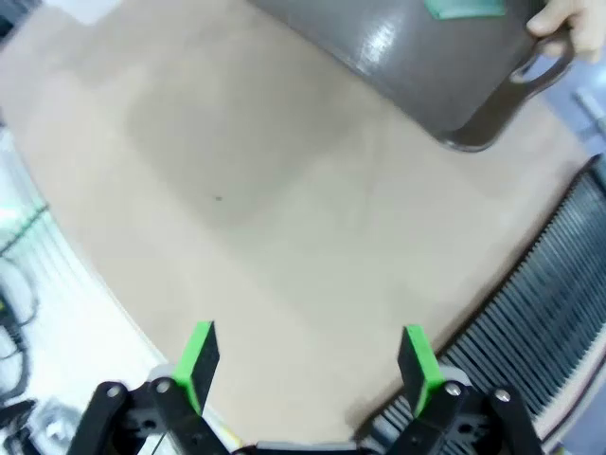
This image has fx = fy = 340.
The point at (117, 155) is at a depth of 0.39 m.
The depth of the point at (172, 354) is 0.37 m.
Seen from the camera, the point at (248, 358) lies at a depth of 0.36 m.
